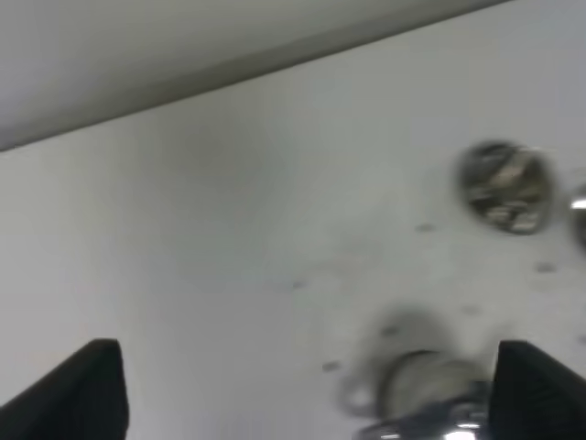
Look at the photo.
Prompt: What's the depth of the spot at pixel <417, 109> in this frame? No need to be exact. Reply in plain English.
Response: In camera coordinates, the spot at pixel <417, 109> has a depth of 56 cm.

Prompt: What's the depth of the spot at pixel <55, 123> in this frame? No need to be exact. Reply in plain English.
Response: In camera coordinates, the spot at pixel <55, 123> has a depth of 57 cm.

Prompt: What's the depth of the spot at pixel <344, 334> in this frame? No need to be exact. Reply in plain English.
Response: In camera coordinates, the spot at pixel <344, 334> has a depth of 49 cm.

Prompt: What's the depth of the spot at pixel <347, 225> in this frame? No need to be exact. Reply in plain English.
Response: In camera coordinates, the spot at pixel <347, 225> has a depth of 52 cm.

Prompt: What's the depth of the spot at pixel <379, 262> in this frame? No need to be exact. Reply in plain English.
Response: In camera coordinates, the spot at pixel <379, 262> has a depth of 51 cm.

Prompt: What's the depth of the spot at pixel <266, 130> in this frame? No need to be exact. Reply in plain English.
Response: In camera coordinates, the spot at pixel <266, 130> has a depth of 54 cm.

